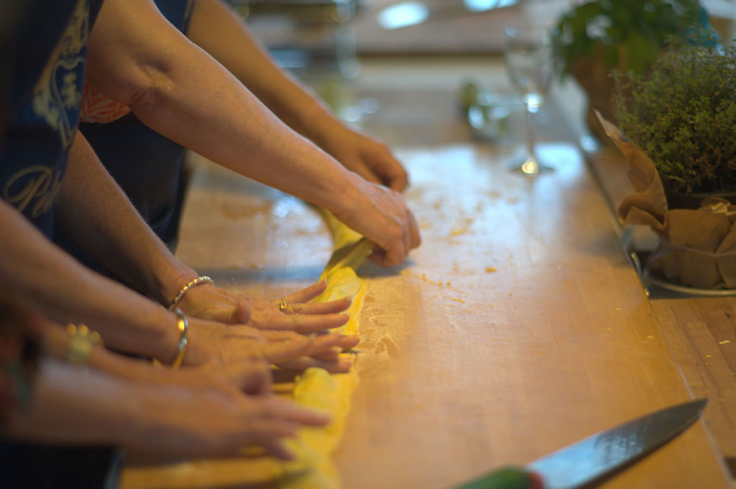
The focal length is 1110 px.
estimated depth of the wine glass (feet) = 5.1
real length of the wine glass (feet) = 0.7
